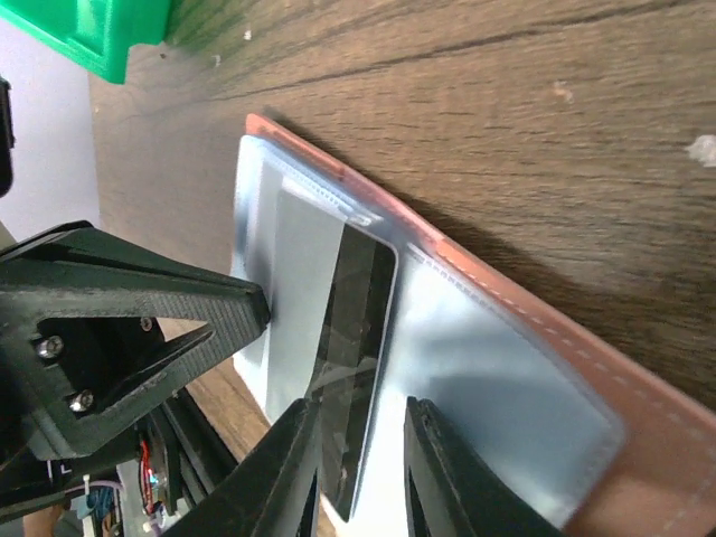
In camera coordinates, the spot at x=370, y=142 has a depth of 4.5in.
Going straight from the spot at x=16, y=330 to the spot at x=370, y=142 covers 4.5in.
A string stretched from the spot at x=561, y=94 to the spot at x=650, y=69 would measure 0.5in.
